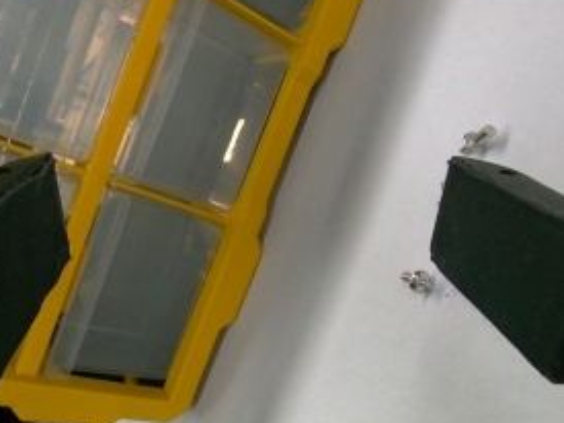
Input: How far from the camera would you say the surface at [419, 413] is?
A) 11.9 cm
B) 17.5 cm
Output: B
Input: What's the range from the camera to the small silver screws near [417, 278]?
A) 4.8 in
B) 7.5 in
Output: B
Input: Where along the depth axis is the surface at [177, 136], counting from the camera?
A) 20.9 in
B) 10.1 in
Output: B
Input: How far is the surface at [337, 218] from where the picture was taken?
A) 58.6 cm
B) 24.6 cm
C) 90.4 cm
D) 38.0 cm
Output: B
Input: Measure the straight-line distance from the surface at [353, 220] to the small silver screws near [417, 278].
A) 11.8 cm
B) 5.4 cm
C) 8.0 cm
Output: B
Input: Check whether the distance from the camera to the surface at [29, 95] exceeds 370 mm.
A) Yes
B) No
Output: B
